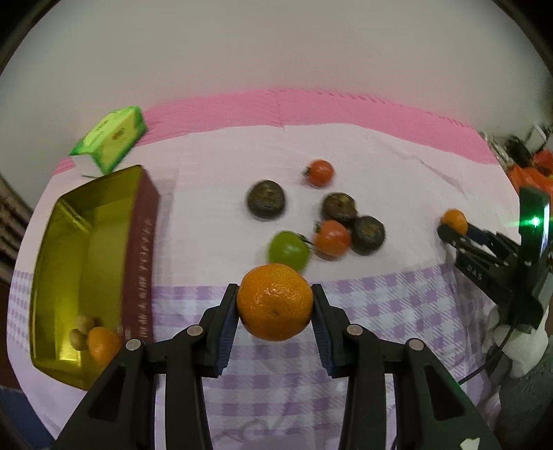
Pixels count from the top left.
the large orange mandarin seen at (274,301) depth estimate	92 millimeters
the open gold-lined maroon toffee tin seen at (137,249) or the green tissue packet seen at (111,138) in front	the open gold-lined maroon toffee tin
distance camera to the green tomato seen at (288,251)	170 millimeters
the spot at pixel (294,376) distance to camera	146 millimeters
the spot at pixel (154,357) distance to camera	62 millimeters
